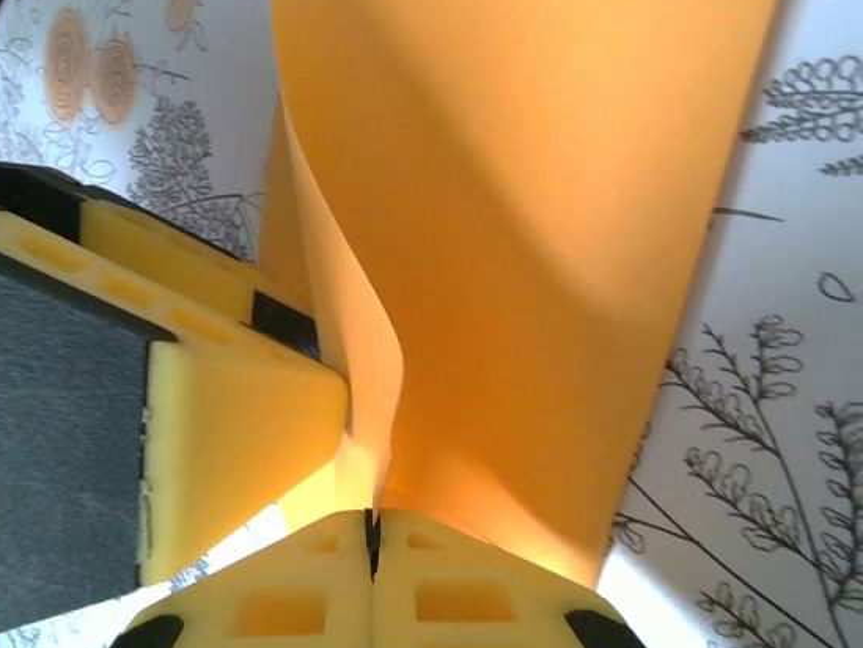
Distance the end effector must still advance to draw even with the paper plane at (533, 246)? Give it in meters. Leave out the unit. 0.027
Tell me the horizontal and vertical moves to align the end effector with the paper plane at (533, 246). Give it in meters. right 0.027, up 0.038
